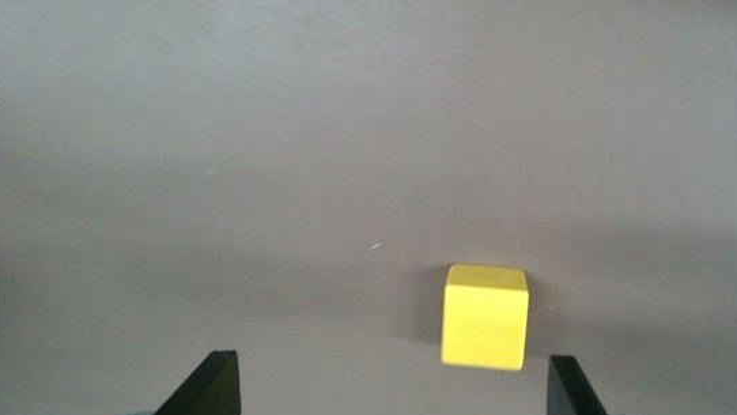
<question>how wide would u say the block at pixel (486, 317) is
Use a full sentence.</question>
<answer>From the image, the width of the block at pixel (486, 317) is estimated at 5.1 cm.</answer>
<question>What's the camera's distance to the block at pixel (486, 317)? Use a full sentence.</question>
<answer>The block at pixel (486, 317) appears at a camera distance of 31.5 cm.</answer>
